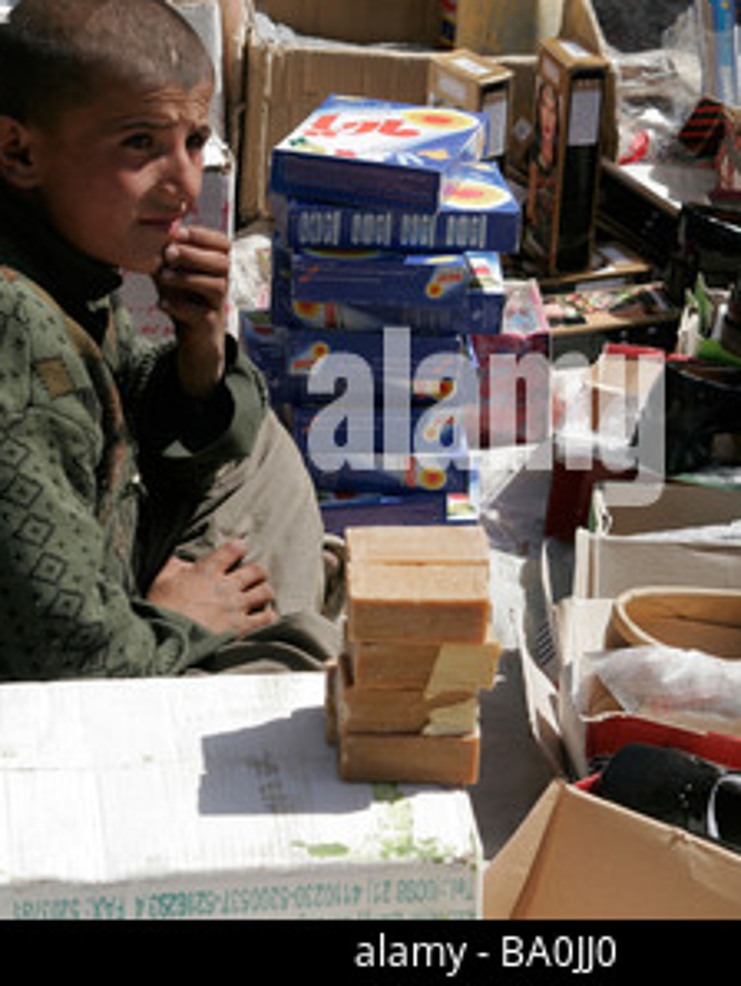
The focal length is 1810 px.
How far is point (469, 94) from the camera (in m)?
4.52
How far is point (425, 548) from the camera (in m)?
1.93
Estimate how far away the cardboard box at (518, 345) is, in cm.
410.2
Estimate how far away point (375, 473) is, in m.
3.66
